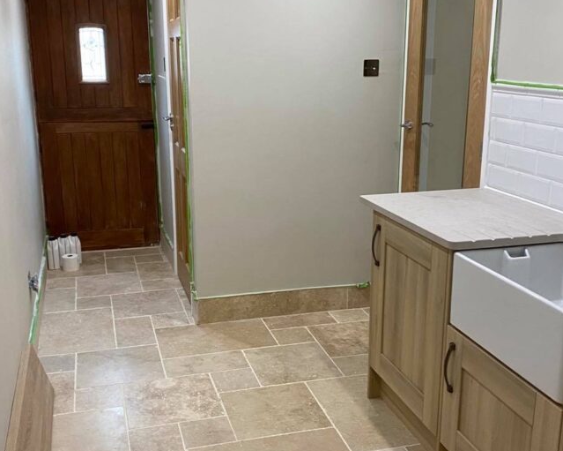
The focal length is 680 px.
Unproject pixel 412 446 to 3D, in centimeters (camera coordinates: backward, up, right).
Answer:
(-272, -88, 52)

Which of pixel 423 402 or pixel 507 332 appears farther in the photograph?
pixel 423 402

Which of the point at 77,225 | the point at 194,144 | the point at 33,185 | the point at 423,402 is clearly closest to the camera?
the point at 423,402

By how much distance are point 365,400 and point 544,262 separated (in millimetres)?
1126

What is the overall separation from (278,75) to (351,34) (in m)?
0.46

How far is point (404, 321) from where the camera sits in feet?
8.72

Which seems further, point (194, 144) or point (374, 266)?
point (194, 144)

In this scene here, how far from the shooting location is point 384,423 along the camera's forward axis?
113 inches

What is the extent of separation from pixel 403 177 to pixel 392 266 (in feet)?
4.18

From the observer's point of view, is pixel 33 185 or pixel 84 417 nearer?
pixel 84 417

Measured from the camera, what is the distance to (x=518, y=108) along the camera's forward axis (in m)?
2.77

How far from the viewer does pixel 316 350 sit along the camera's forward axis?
11.7ft

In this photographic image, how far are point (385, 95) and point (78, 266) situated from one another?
257 cm

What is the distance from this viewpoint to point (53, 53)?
16.4 feet

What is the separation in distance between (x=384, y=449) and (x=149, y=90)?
11.5 feet

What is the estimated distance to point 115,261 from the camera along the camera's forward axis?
513cm

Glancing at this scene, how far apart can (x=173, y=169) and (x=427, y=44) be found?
182 centimetres

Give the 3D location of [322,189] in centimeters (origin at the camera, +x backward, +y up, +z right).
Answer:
(-389, 21, 23)

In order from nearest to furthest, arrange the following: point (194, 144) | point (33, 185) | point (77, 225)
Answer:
1. point (194, 144)
2. point (33, 185)
3. point (77, 225)

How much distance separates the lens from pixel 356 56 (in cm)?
377

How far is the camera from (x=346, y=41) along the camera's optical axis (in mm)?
3741

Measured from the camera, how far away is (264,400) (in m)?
3.05

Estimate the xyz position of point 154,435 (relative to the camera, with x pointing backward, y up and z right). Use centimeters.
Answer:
(-277, -86, -52)
